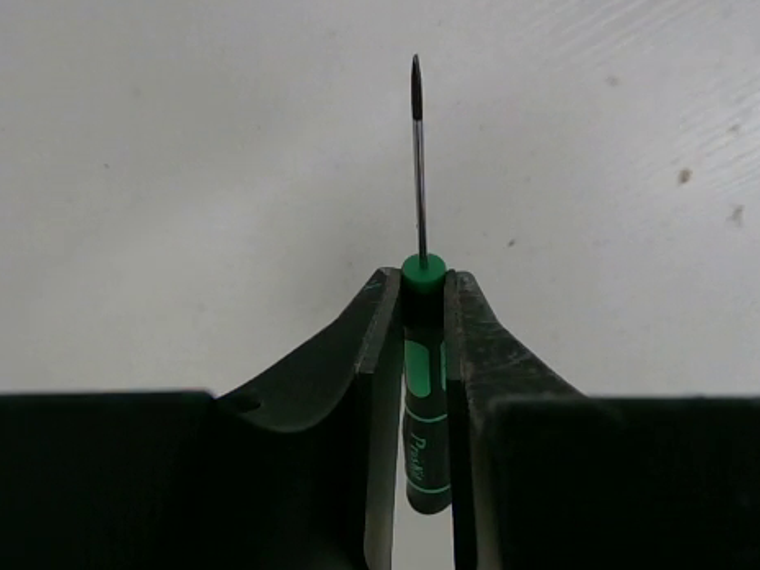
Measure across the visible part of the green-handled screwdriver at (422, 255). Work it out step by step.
Actual size ≈ 14.4 cm
Endpoints: (420, 69), (427, 513)
Apparent size = √((427 − 420)² + (513 − 69)²) = 444 px
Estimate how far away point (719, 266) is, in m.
0.25
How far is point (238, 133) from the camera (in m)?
0.24
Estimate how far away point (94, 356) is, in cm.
27.9
